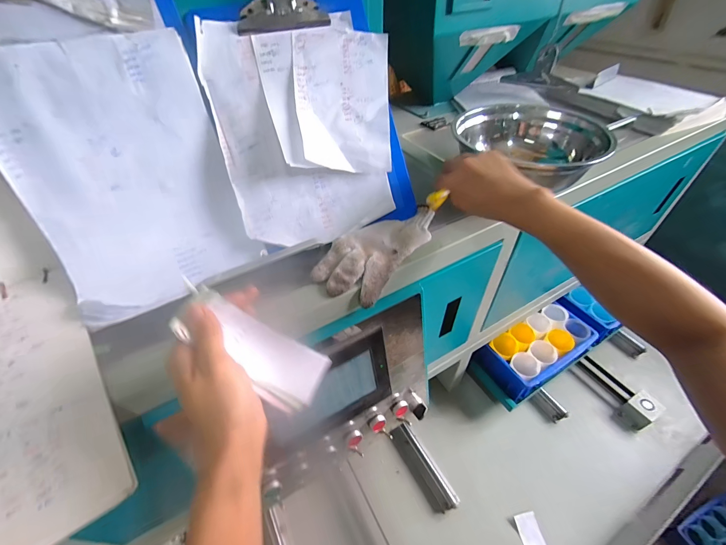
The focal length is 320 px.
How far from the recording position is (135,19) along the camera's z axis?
1.164 feet

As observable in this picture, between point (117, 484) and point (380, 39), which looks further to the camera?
point (380, 39)

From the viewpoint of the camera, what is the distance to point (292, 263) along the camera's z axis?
0.415m

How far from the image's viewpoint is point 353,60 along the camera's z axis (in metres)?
0.439

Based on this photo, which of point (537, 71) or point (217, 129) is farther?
point (537, 71)

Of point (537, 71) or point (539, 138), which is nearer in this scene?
point (539, 138)

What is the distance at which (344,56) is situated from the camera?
1.434 ft

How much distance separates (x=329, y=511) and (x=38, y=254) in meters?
0.684

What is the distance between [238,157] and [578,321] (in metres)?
0.887

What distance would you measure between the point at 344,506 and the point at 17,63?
84.7 centimetres

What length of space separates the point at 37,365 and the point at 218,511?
246 mm

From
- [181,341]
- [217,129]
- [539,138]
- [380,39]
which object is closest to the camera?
[181,341]

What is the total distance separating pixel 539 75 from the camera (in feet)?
2.473

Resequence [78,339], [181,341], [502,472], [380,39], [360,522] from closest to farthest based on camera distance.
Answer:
[181,341]
[78,339]
[380,39]
[360,522]
[502,472]

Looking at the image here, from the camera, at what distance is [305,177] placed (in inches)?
16.99

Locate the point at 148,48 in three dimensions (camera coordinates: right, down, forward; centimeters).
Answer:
(-23.8, -24.9, 35.4)

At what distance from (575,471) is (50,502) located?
943 mm

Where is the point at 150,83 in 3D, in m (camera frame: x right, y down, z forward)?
(-0.241, -0.215, 0.362)

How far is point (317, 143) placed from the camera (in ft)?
1.364

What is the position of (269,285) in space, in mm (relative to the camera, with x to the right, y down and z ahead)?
(-120, 17, 406)

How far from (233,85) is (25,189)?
250 millimetres

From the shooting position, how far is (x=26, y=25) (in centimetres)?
32.1

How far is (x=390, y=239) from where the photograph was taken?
1.397 feet
